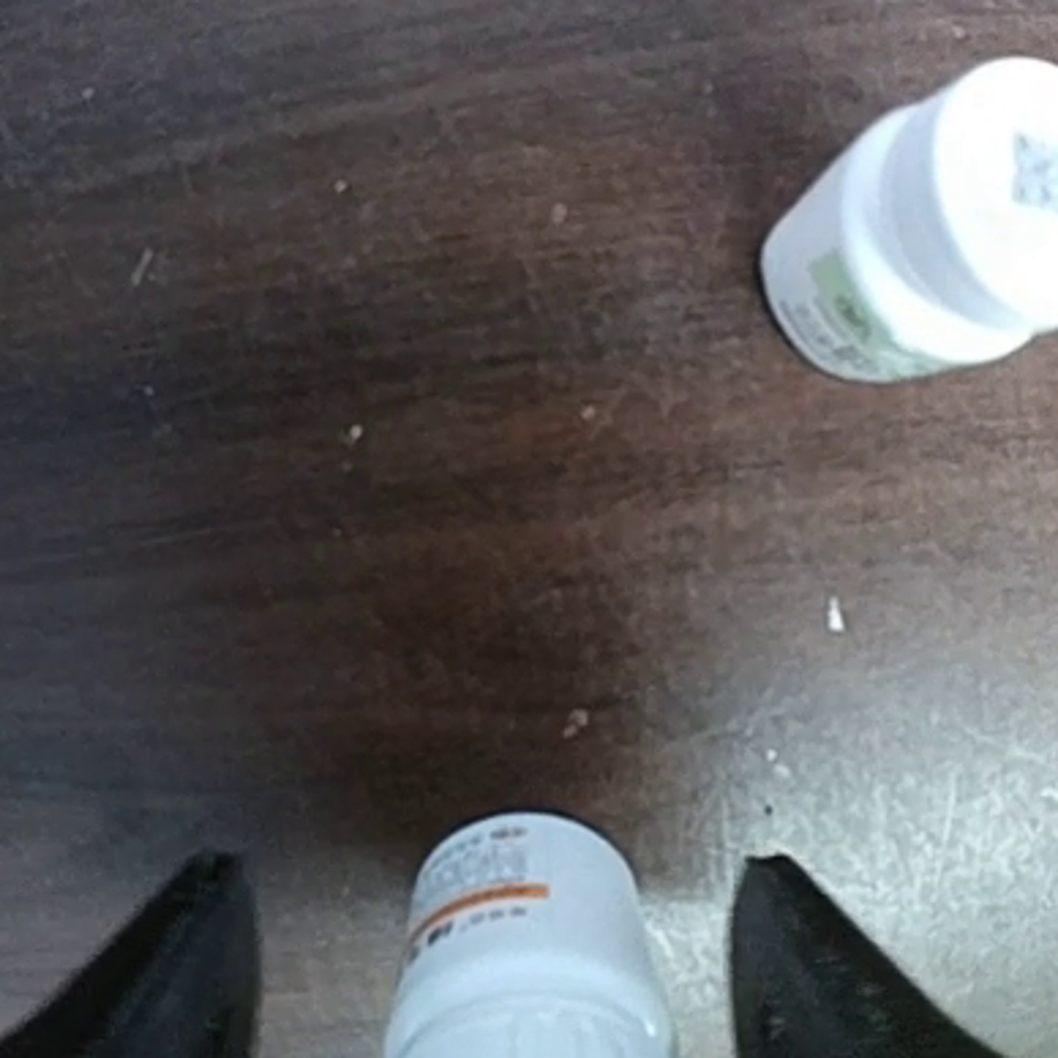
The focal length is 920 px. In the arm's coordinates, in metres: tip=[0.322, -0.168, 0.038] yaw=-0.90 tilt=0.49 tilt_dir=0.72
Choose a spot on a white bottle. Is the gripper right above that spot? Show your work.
White bottle: pixel (980, 224)
Spot straight below the gripper: (498, 842)
Error right in the picture ≈ 0.043 m
Error up in the picture ≈ 0.069 m
Picture right, in the arm's axes = (cos(yaw), sin(yaw)) = (cos(-0.90), sin(-0.90)) = (0.622, -0.783)
Picture up, in the arm's axes = (-sin(yaw), cos(yaw)) = (0.783, 0.622)
Move = error right · picture right + error up · picture up = 0.043 · (0.622, -0.783) + 0.069 · (0.783, 0.622) = (0.081, 0.009) m
Goal = tip + move = (0.322, -0.168) + (0.081, 0.009) = (0.403, -0.159) m
Distance to move = √(0.081² + 0.009²) = 0.081 m
Lined up (within 0.02 m)? 0.081 ≥ 0.02, so no
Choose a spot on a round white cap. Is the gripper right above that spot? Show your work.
Round white cap: pixel (1026, 200)
Spot straight below the gripper: (498, 842)
Error right in the picture ≈ 0.049 m
Error up in the picture ≈ 0.073 m
Picture right, in the arm's axes = (cos(yaw), sin(yaw)) = (cos(-0.90), sin(-0.90)) = (0.622, -0.783)
Picture up, in the arm's axes = (-sin(yaw), cos(yaw)) = (0.783, 0.622)
Move = error right · picture right + error up · picture up = 0.049 · (0.622, -0.783) + 0.073 · (0.783, 0.622) = (0.088, 0.007) m
Goal = tip + move = (0.322, -0.168) + (0.088, 0.007) = (0.410, -0.161) m
Distance to move = √(0.088² + 0.007²) = 0.088 m
Lined up (within 0.02 m)? 0.088 ≥ 0.02, so no
